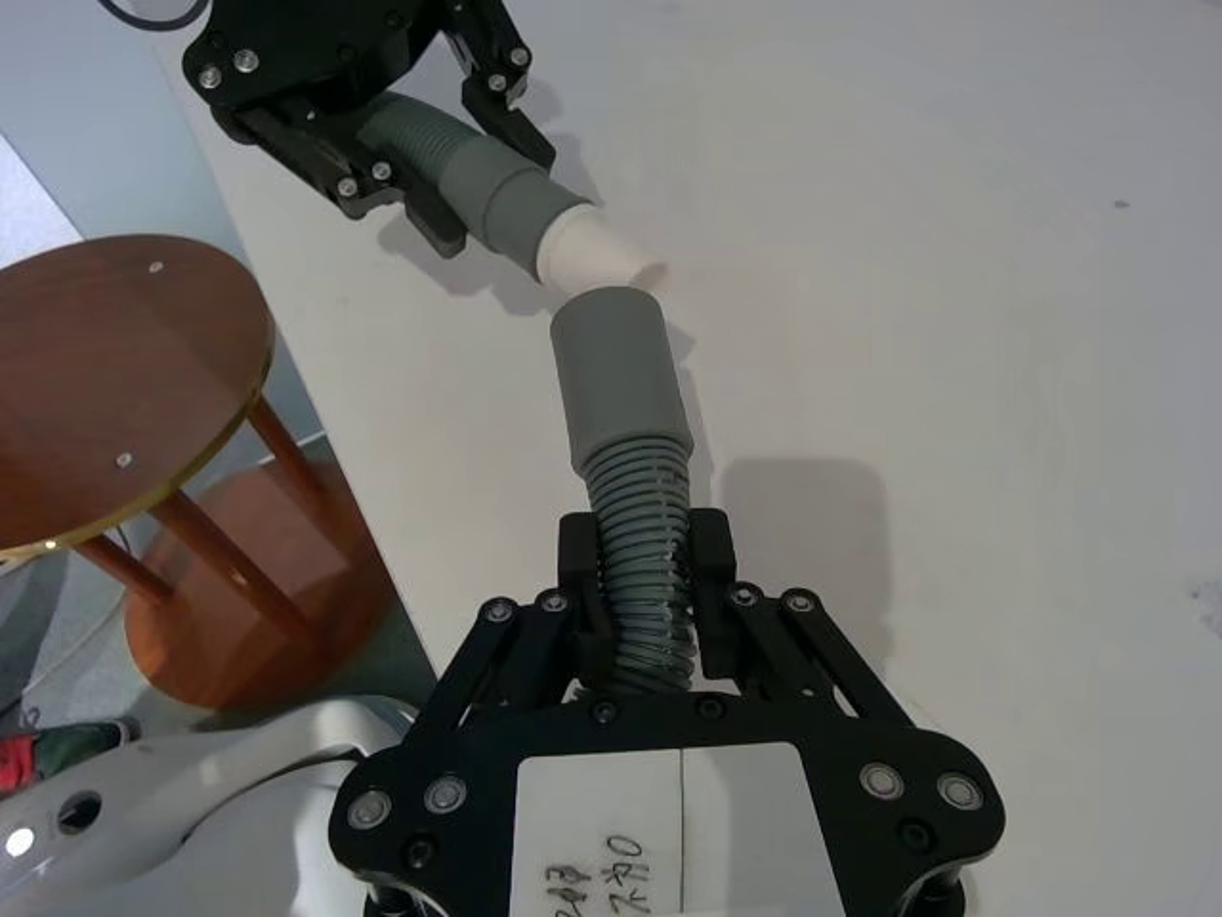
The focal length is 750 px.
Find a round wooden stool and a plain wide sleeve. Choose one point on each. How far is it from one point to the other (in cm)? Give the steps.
Round wooden stool: at (115, 383), depth ≈ 68.7 cm
Plain wide sleeve: at (615, 383), depth ≈ 17.0 cm
Gap across the image ≈ 46.5 cm
Depth gap = 68.7 − 17.0 = 51.7 cm
Straight-line distance = √(gap across the image² + depth gap²) = √(46.5² + 51.7²) = 69.5 cm
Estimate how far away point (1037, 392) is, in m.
0.25
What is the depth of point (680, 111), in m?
0.35
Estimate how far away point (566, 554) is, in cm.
15.8
